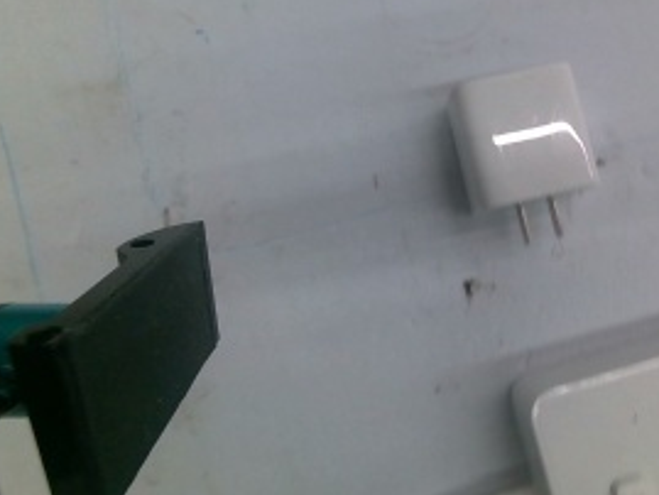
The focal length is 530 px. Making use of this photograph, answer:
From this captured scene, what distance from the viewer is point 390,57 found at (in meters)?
0.222

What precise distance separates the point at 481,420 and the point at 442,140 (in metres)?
0.115

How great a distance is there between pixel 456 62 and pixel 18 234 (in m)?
0.194

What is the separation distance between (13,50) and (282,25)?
11.3 centimetres

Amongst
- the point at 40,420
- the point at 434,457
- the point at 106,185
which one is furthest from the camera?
the point at 106,185

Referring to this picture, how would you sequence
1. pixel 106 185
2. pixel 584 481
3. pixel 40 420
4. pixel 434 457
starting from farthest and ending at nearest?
pixel 106 185, pixel 434 457, pixel 584 481, pixel 40 420

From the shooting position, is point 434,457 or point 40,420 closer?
point 40,420

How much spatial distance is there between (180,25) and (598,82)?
7.05 inches

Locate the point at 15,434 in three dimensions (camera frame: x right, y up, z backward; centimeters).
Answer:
(-12.2, -7.4, -22.9)

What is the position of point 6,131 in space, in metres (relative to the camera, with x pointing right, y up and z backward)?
(-0.132, 0.048, -0.238)

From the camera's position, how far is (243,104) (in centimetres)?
22.8

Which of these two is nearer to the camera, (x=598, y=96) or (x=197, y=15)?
(x=598, y=96)

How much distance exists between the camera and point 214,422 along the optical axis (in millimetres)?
220

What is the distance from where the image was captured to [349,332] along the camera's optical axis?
216mm

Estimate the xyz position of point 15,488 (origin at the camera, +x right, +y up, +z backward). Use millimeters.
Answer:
(-121, -95, -227)

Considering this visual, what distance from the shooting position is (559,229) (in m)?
0.209

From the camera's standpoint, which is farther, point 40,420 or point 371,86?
point 371,86

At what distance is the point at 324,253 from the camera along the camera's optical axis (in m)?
0.220

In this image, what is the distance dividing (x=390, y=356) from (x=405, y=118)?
9.8cm

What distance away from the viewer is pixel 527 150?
0.185 m

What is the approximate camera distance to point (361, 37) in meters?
0.224

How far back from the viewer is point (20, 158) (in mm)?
237

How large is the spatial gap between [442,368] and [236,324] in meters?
0.085
